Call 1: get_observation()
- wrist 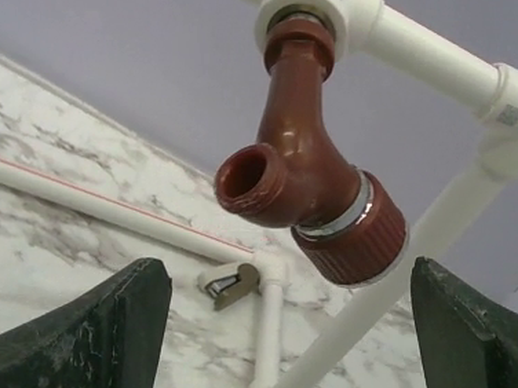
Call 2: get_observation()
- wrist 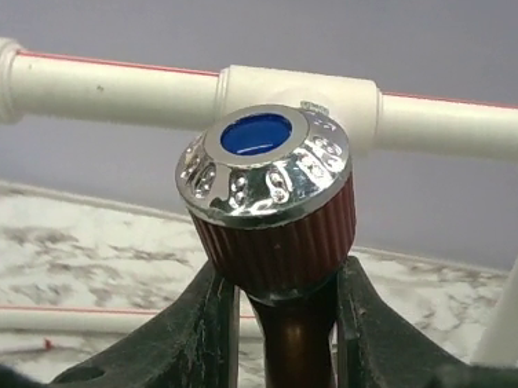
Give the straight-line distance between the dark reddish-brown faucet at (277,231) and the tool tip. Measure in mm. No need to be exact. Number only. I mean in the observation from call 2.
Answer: 42
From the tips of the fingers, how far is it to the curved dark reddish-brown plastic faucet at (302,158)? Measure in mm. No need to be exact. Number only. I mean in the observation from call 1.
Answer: 32
